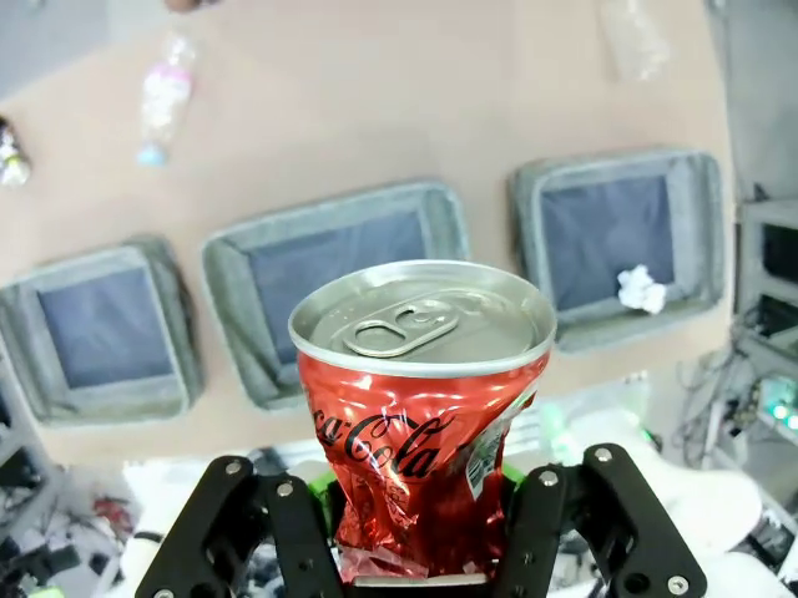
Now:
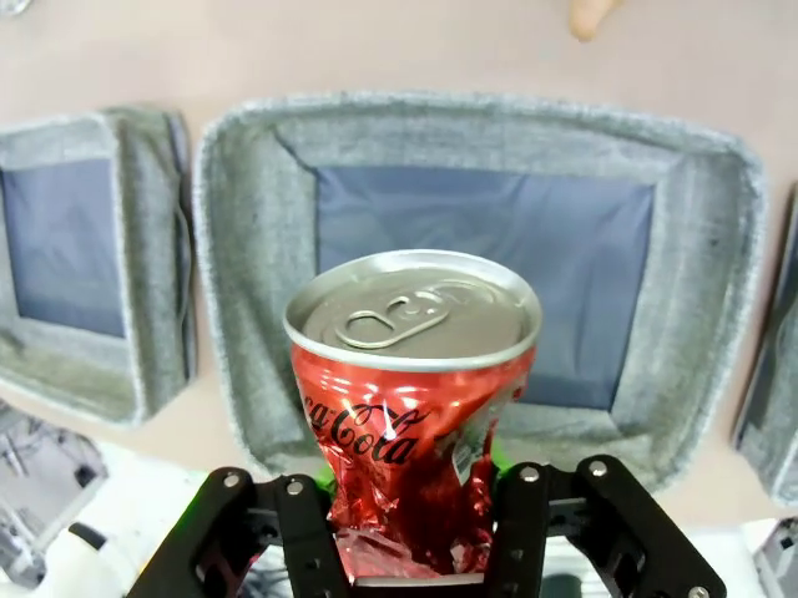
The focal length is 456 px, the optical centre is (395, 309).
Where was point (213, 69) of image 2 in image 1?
[178, 209]
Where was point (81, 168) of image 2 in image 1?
[106, 280]
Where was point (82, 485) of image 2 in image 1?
[100, 572]
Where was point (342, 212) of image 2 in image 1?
[265, 269]
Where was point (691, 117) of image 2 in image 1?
[430, 166]
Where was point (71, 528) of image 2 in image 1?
[137, 536]
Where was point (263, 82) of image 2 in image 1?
[208, 212]
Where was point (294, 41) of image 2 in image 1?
[219, 187]
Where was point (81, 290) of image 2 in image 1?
[119, 355]
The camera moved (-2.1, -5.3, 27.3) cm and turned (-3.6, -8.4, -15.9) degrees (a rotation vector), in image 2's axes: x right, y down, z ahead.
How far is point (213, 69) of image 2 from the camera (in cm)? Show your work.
Match in image 1: (178, 209)
Lens distortion: too large to triangulate
Depth ≈ 26.7 cm
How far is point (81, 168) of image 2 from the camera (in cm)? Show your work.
Match in image 1: (106, 280)
Lens distortion: too large to triangulate
Depth ≈ 30.1 cm
